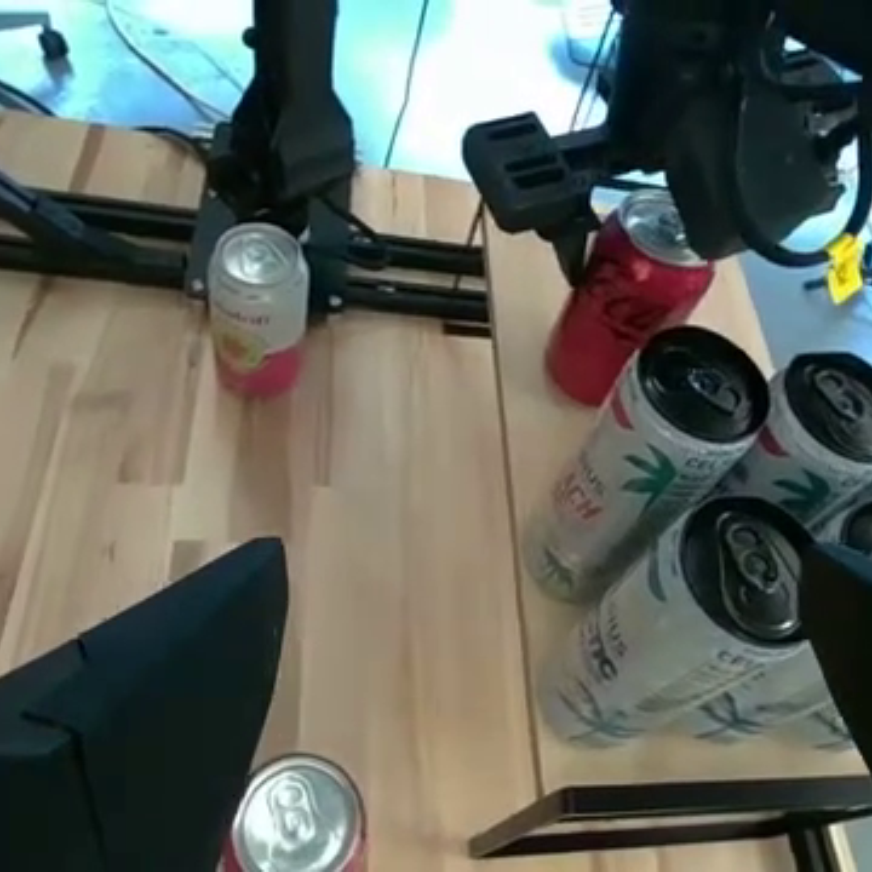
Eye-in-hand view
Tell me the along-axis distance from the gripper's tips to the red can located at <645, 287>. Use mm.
289 mm along the approach axis.
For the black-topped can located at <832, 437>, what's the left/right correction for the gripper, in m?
My estimate is 0.120 m to the right.
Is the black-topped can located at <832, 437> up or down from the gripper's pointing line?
Move down.
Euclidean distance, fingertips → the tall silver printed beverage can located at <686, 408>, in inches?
Approximately 7.7 in.
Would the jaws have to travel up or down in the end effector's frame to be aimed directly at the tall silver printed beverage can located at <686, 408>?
Move down.
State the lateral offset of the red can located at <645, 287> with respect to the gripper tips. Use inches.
2.5 in to the right.
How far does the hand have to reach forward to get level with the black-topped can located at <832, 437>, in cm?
That'd be 18.4 cm.
